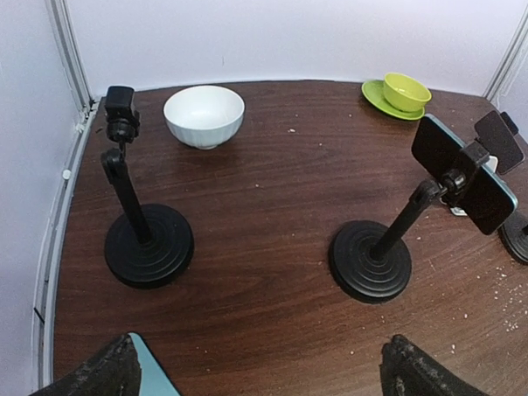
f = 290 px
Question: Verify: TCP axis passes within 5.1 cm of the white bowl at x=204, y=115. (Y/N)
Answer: N

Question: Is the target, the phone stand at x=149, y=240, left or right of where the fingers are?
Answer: left

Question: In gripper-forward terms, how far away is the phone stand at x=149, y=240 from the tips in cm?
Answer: 21.5

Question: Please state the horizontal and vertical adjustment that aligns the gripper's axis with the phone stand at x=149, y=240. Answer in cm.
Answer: 13.0 left, 8.7 down

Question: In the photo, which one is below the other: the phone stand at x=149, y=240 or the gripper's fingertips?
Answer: the gripper's fingertips

